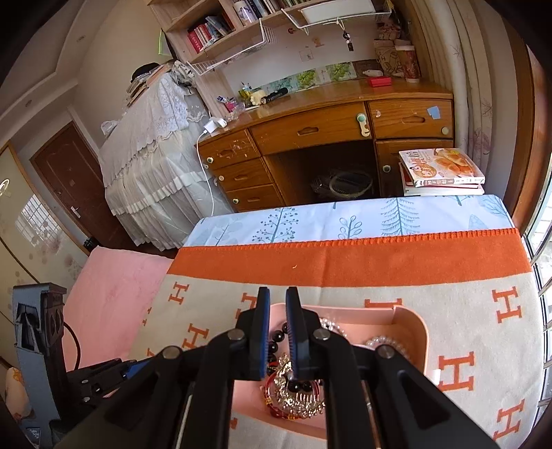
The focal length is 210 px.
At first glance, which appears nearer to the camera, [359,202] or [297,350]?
[297,350]

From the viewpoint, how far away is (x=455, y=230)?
0.721 ft

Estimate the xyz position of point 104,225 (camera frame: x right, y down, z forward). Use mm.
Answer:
(-2522, -187, 2333)

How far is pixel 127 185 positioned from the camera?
1300 mm

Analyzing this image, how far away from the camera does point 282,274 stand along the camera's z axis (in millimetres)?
300

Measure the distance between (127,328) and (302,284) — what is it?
65.8 cm

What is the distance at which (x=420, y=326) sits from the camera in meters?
0.14

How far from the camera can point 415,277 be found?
21.1 centimetres

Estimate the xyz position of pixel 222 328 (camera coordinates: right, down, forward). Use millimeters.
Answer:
(-78, 129, 276)

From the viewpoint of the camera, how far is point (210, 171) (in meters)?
1.08

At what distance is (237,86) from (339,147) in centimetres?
78.9

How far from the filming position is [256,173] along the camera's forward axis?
100.3 centimetres

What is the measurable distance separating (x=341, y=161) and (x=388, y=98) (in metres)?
0.56

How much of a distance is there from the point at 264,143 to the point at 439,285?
84.8cm

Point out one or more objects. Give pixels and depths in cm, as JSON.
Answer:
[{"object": "tray", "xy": [410, 320], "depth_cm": 15.8}, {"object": "wooden desk", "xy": [309, 127], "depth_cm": 72.8}]

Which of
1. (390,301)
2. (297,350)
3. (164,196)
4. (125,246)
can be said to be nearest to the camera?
(297,350)

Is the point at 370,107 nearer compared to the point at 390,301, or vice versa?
the point at 390,301

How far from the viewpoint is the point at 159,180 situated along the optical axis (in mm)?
1117
